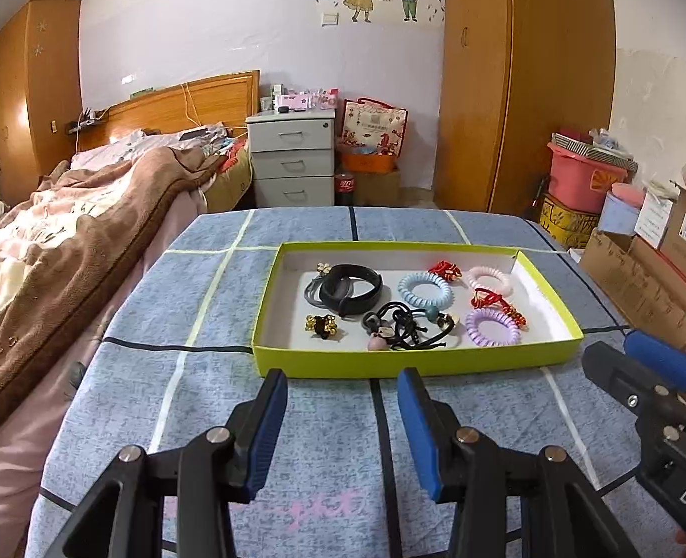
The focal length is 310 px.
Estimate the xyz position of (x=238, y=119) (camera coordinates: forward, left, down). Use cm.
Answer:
(149.3, 58.4, -90.6)

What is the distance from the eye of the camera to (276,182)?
4.512ft

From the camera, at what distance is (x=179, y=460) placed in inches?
2.38

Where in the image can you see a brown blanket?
[46,263]

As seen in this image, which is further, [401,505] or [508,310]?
[508,310]

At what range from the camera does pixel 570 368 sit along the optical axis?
0.710 ft

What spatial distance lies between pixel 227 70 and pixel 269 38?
304mm

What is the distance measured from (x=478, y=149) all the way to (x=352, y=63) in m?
0.909

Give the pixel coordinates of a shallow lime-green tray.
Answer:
(409, 362)

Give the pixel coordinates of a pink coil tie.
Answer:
(489, 278)

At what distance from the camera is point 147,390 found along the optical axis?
0.630 ft

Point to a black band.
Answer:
[350, 289]

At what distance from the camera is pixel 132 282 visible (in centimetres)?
52.1

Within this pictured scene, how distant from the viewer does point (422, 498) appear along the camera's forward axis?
142mm

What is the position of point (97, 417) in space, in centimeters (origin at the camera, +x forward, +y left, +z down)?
(16.4, 19.3, 10.4)

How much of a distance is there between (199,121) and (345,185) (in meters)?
0.956

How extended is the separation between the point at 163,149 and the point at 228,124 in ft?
2.298

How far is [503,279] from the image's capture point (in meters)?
0.313

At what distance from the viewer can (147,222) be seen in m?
0.607

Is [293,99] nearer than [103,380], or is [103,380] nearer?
[103,380]

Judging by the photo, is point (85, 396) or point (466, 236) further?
point (466, 236)

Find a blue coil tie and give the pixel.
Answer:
[424,289]

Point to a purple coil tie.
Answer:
[492, 326]
